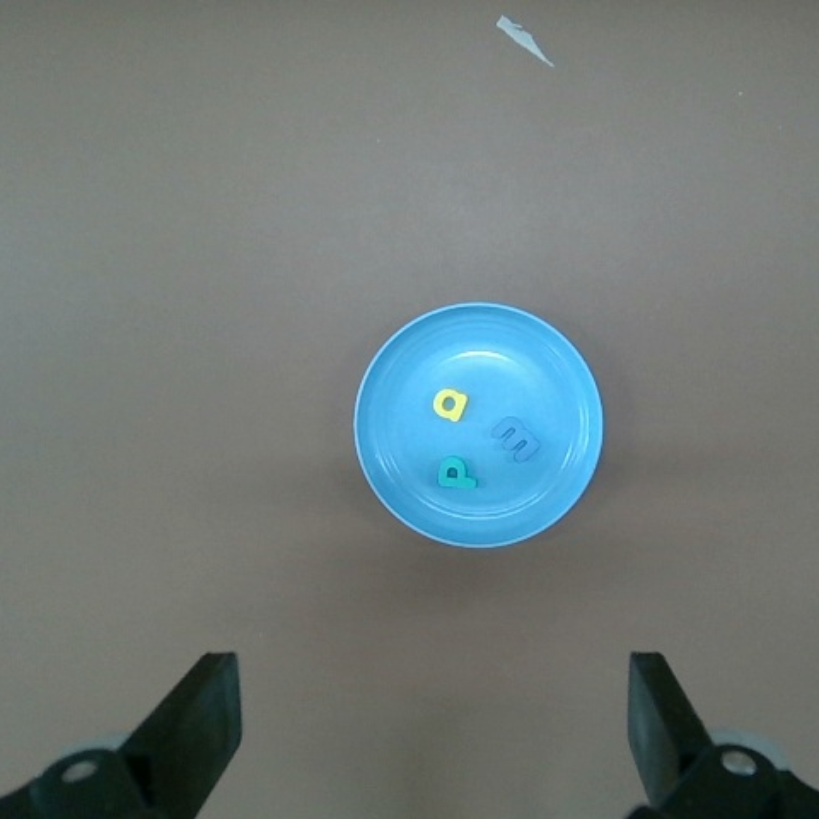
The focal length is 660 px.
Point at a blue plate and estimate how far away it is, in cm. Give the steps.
Pixel: (478, 405)
Opposite edges: (355, 425), (601, 425)
Size in the image = 601 − 355 = 246 px
Physical size ≈ 19.7 cm
Distance = focal length × physical size ÷ size in the image = 660 × 19.7 ÷ 246 = 52.9 cm
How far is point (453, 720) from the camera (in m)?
0.59
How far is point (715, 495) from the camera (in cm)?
55.9
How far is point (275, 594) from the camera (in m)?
0.58
